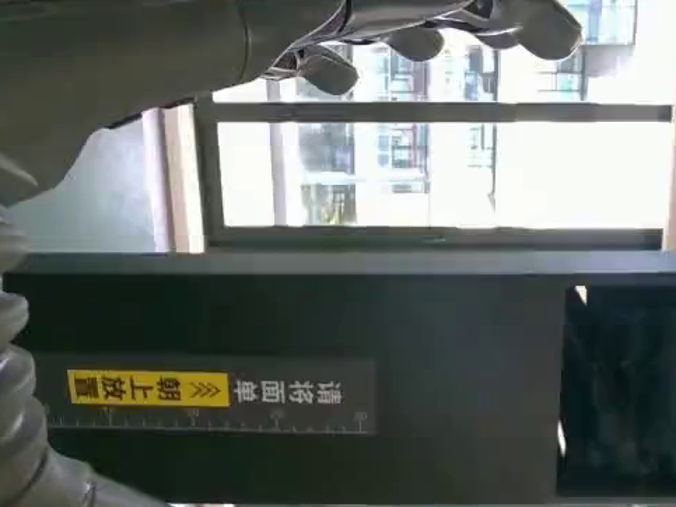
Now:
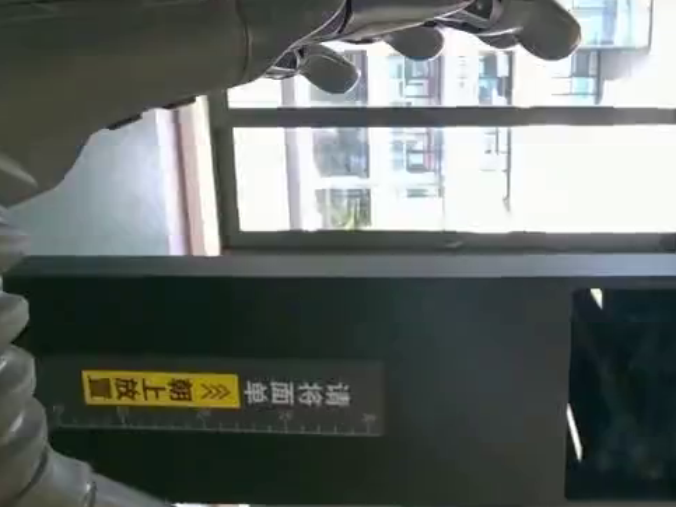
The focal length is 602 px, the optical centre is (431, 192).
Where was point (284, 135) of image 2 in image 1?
[270, 129]
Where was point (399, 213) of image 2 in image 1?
[384, 209]
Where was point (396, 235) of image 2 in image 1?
[382, 232]
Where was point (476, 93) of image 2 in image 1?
[462, 89]
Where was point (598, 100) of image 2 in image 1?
[582, 96]
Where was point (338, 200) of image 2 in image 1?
[323, 196]
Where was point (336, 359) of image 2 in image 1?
[328, 357]
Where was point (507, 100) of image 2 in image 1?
[492, 96]
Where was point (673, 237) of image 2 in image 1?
[657, 233]
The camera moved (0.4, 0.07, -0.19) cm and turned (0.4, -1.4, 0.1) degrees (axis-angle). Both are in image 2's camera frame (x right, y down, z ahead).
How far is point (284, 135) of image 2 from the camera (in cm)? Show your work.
Same point in image 1: (270, 129)
Lens distortion: small
Corrected for the turn = (270, 129) rotated by (-0.4, 1.4, -0.1) degrees = (286, 134)
Disparity in x = 286 - 284 = 2 px, too small to triangulate
Depth ~ 246.9 cm
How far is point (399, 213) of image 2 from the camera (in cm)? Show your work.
Same point in image 1: (384, 209)
Lens distortion: small
Corrected for the turn = (384, 209) rotated by (-0.4, 1.4, -0.1) degrees = (399, 213)
Disparity in x = 399 - 399 = 0 px, too small to triangulate
Depth ~ 249.7 cm
